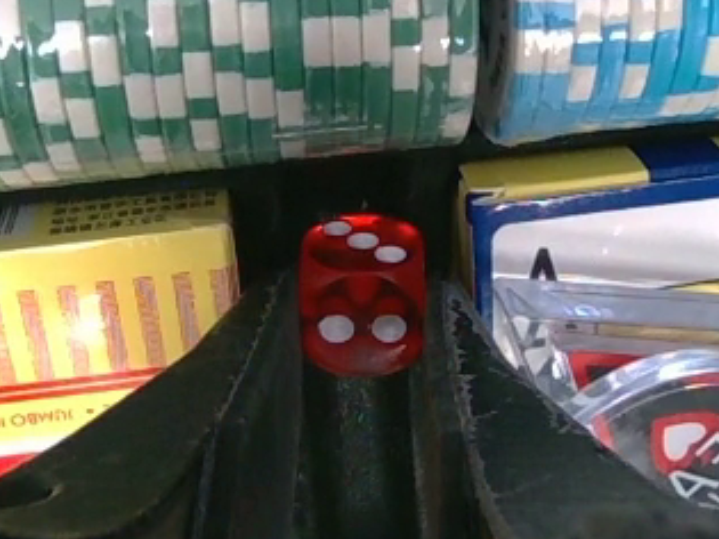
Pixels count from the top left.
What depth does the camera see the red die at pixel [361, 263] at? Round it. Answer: 13 cm
